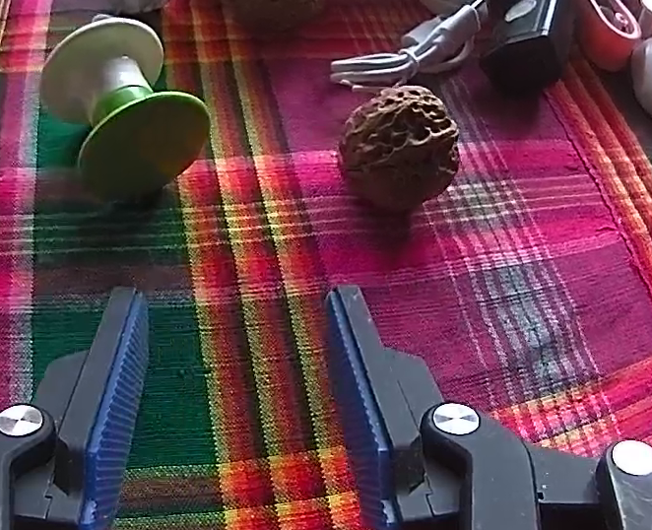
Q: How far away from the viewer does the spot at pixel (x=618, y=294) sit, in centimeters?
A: I'd say 16 centimeters.
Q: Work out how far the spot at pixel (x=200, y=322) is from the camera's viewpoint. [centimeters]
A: Its depth is about 13 centimeters.
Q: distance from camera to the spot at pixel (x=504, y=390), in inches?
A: It's about 5 inches away.
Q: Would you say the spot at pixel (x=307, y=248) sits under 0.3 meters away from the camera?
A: Yes.
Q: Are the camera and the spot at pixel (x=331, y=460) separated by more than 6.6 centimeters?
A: Yes.
